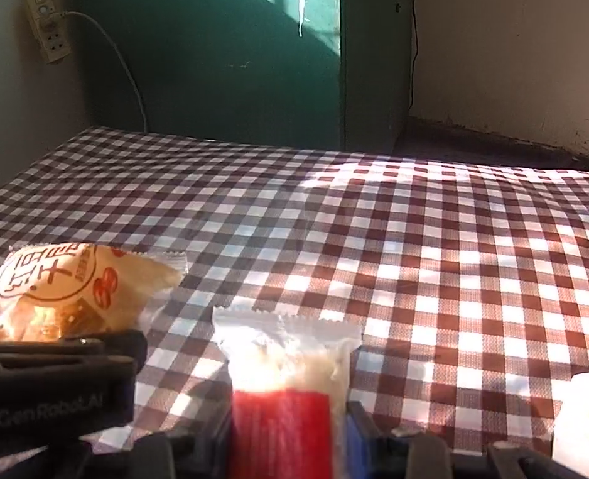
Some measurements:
<question>I need to know which of the smaller snack packet seen at column 286, row 415 and the spot at pixel column 1, row 50 is farther from the camera.</question>
<answer>spot at pixel column 1, row 50</answer>
<question>Report the depth value at the spot at pixel column 274, row 284. Answer in inches. A rough figure will do.</question>
<answer>13</answer>
<question>Tell me the distance from the viewpoint to the spot at pixel column 530, row 26. Answer in inches. A rough figure will do.</question>
<answer>48</answer>
